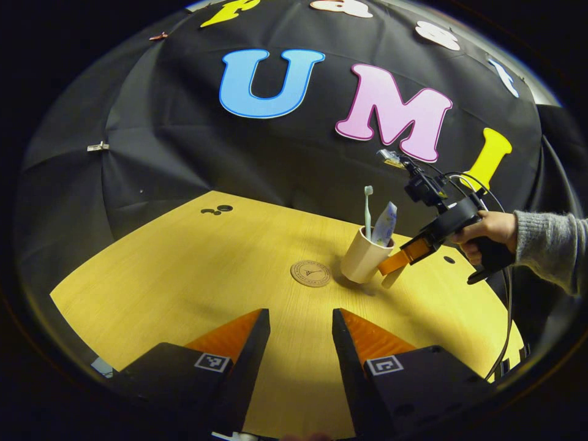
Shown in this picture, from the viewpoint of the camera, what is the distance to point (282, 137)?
1.863ft

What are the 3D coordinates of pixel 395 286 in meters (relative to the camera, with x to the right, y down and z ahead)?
(0.245, 0.182, 0.402)

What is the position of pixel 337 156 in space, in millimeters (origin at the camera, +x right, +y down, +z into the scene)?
(133, -229, 575)

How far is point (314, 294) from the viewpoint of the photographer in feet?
1.166

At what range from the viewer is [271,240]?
1.678 ft

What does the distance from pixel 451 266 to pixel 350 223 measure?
443 mm

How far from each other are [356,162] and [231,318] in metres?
0.576

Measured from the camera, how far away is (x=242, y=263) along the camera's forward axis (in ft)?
1.316

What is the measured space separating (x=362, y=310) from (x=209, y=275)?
305mm

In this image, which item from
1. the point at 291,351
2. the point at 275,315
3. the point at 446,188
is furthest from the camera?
the point at 446,188

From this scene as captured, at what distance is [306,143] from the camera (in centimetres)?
56.7

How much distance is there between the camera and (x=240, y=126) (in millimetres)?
559

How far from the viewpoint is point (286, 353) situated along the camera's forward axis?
8.82 inches

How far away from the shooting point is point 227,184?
0.713m

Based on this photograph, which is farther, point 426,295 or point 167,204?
point 167,204

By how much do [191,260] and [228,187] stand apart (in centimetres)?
42.7

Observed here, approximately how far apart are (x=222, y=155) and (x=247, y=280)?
516 mm

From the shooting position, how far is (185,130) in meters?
0.567

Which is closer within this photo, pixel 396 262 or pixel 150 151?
pixel 396 262

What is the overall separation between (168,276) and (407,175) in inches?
28.40

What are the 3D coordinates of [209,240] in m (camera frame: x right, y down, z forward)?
(-0.211, 0.054, 0.452)

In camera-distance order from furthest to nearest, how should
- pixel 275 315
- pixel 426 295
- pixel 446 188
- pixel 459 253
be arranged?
pixel 459 253 → pixel 446 188 → pixel 426 295 → pixel 275 315

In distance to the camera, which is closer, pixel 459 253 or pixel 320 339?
pixel 320 339
